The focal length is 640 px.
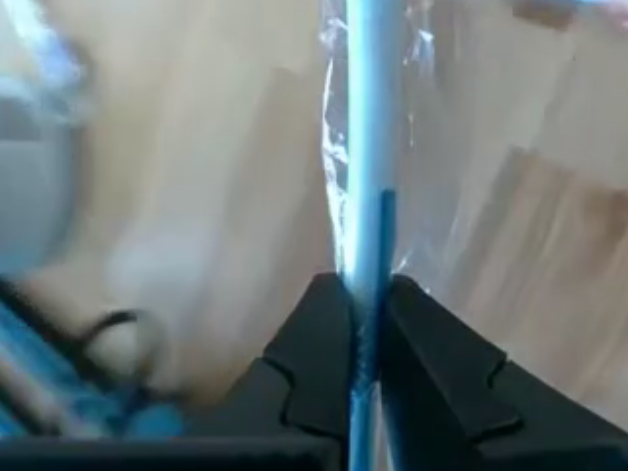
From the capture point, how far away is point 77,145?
0.314 m

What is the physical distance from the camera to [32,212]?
0.983 ft

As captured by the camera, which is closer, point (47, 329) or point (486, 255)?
point (486, 255)

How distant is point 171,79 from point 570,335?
194 millimetres

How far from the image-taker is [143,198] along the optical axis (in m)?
0.296

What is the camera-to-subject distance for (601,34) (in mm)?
199

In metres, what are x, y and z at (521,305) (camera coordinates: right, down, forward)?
(0.070, 0.024, 0.219)

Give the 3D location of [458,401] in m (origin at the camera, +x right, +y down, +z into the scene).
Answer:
(0.015, 0.017, 0.065)

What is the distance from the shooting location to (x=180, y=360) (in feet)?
0.962

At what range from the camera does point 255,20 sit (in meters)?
0.259

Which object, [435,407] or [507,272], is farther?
[507,272]

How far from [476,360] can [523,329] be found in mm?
156

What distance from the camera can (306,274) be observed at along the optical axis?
25.8cm

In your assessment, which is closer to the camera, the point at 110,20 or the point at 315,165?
the point at 315,165

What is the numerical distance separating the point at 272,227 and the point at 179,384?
0.090 m

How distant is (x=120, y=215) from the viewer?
304 mm

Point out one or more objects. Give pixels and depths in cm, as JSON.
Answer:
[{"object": "plastic-wrapped toothbrush", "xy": [362, 135], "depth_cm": 9.9}]

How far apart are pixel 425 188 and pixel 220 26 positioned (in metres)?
0.115
